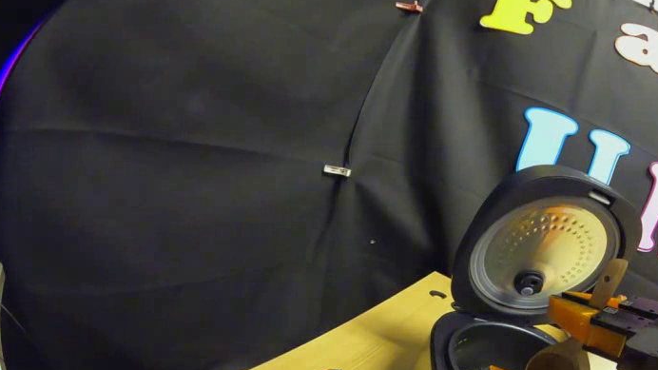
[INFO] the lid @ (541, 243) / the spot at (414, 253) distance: 66 centimeters
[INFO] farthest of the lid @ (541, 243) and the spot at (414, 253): the spot at (414, 253)
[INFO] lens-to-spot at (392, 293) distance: 99 centimeters
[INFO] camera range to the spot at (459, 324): 33 centimeters
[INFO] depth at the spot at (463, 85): 90 centimeters
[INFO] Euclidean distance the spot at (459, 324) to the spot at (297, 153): 69 centimeters
